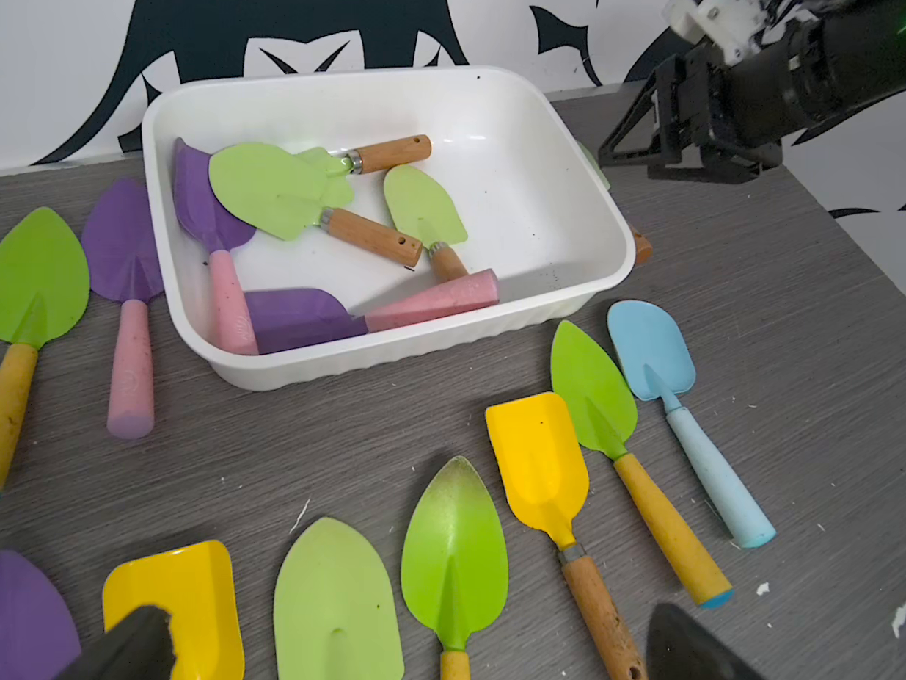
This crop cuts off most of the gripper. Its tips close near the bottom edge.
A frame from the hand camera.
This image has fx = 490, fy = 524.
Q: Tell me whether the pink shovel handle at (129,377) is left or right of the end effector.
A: left
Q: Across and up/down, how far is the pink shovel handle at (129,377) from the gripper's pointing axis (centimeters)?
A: 17 to the left, 7 down
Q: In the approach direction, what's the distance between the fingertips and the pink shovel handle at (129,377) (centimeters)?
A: 22
